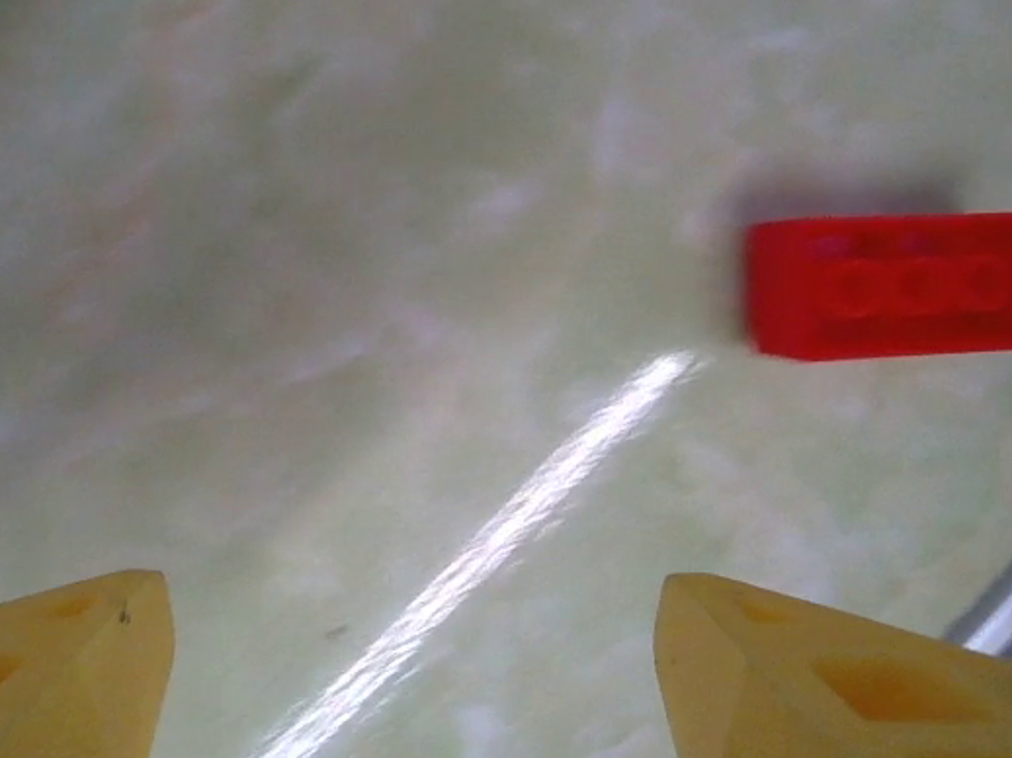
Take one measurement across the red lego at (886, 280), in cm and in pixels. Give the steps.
True span ~ 3.1 cm
Endpoints: (885, 218), (889, 354)
Span in the image = sqrt((889 - 885)**2 + (354 - 218)**2) = 136 px
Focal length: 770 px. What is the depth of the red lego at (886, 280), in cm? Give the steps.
Distance = focal length * true span / span in the image = 770 * 3.1 / 136 = 17.6 cm
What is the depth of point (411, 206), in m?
0.178
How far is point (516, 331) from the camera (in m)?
0.183
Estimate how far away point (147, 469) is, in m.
0.174
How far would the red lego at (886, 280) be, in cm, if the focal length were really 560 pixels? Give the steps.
Distance = focal length * true span / span in the image = 560 * 3.1 / 136 = 12.8 cm
